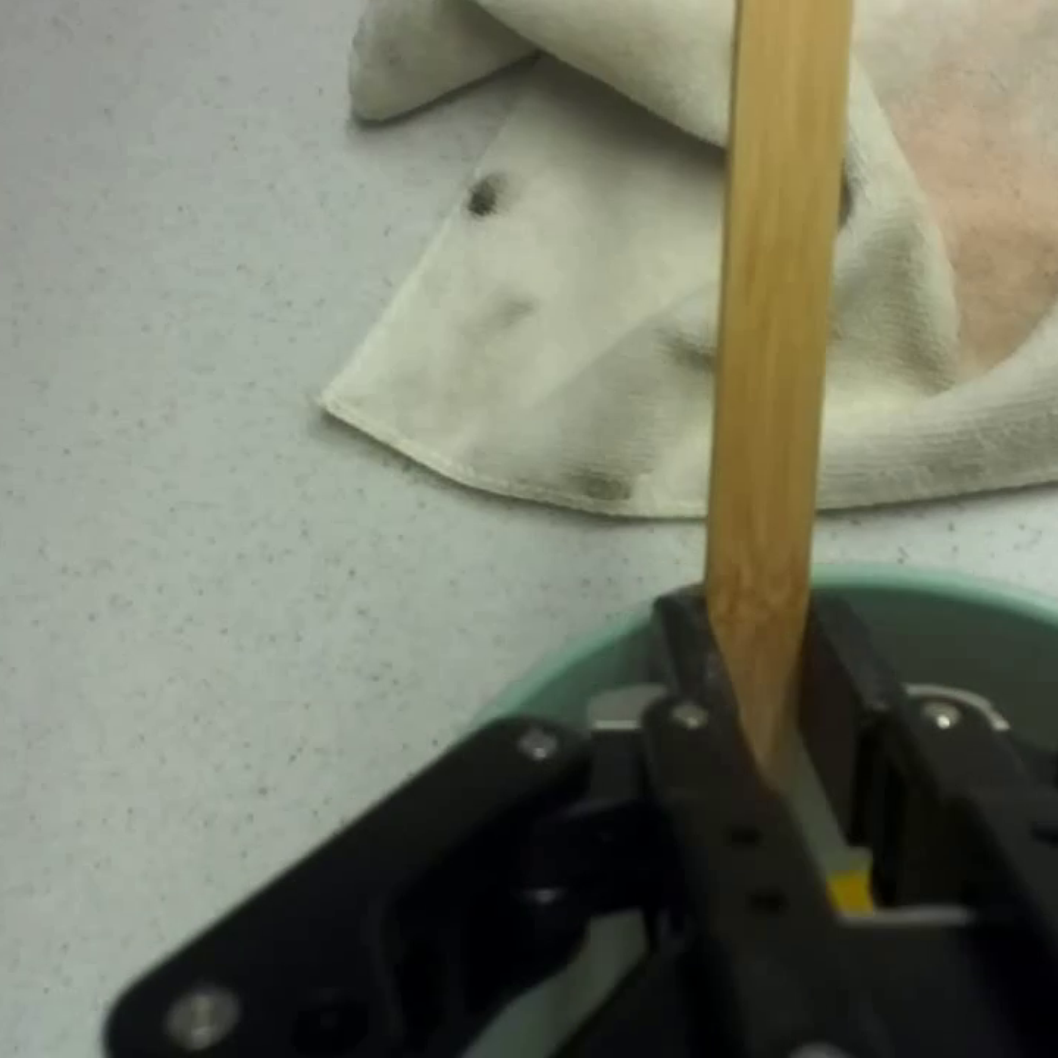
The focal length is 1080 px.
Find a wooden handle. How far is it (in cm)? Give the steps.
Position in the image: (769, 512)
Edge pixels: (716, 383), (822, 390)
Apparent size = sqrt((822 - 716)**2 + (390 - 383)**2) = 106 px
True size ~ 1.6 cm
Depth = focal length * true size / apparent size = 1080 * 1.6 / 106 = 16.3 cm
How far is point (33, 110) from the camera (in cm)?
39.8
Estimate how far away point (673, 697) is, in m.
0.13
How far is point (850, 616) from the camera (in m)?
0.16
